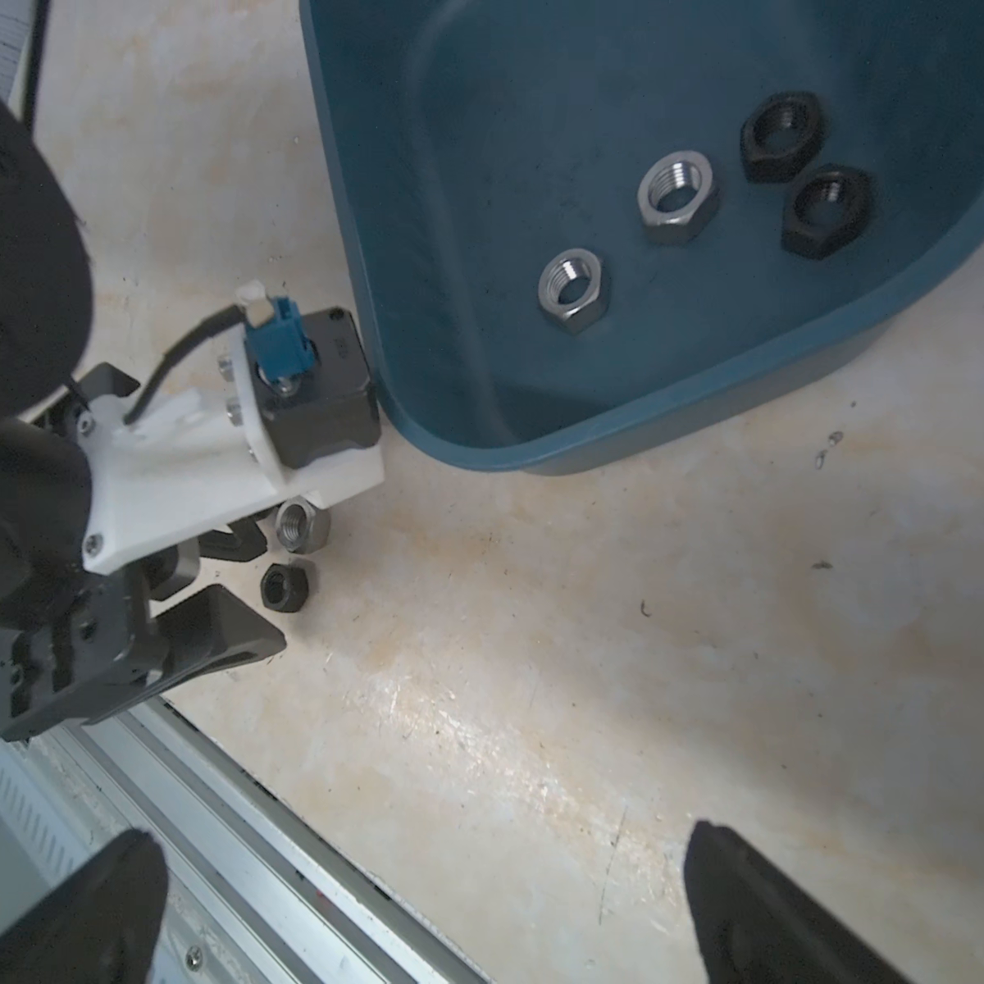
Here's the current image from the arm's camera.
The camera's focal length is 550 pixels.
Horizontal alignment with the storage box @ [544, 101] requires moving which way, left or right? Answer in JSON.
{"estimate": "right"}
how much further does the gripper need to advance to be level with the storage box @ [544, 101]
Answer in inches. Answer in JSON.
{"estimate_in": 8.3}
